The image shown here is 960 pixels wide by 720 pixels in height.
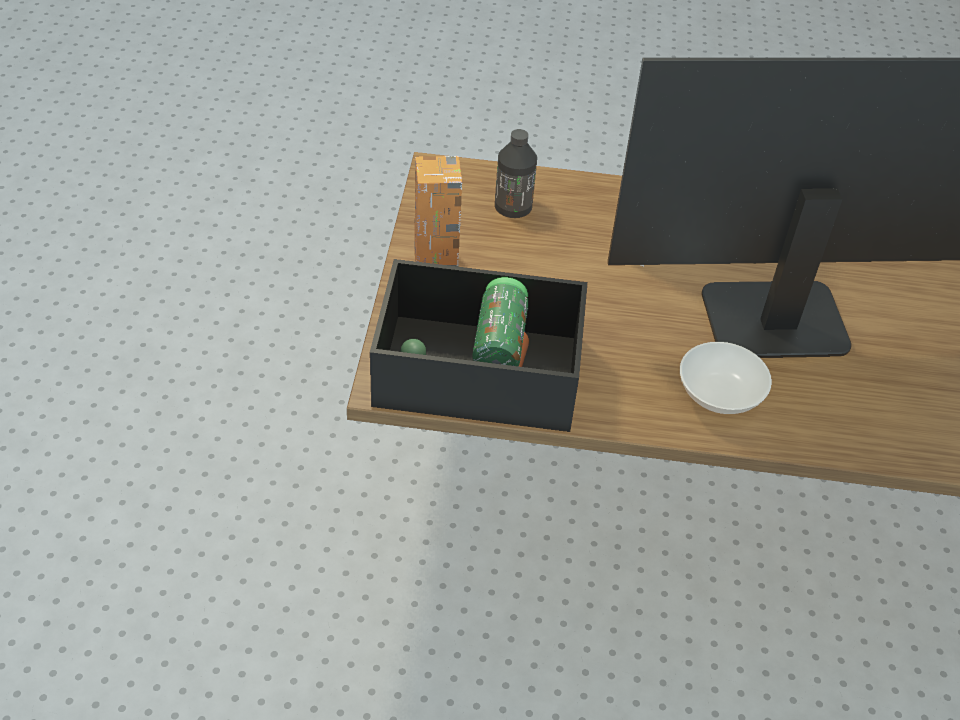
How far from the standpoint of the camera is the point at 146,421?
2.587 m

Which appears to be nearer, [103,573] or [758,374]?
[758,374]

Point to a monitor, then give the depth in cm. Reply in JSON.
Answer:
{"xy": [789, 181], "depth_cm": 171.7}

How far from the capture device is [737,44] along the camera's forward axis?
12.284ft

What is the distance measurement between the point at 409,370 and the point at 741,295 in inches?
23.95

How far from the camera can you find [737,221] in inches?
69.55

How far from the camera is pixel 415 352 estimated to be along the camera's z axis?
180.0 cm

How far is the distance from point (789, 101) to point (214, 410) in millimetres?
1500

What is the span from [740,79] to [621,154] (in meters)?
1.757

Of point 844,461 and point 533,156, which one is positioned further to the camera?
point 533,156

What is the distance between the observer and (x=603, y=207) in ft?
6.936

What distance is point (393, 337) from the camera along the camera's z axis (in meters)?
1.866

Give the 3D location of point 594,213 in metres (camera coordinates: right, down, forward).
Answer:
(0.204, -0.261, 2.102)

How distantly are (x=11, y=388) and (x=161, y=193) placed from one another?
725mm

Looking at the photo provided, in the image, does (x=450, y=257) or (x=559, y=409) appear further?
(x=450, y=257)

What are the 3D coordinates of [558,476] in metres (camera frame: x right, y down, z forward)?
(0.169, 0.251, 2.539)

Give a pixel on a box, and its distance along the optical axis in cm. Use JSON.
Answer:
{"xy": [437, 209], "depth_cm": 185.8}

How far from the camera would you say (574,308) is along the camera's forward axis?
1.836 metres

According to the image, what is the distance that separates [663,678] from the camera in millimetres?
2226
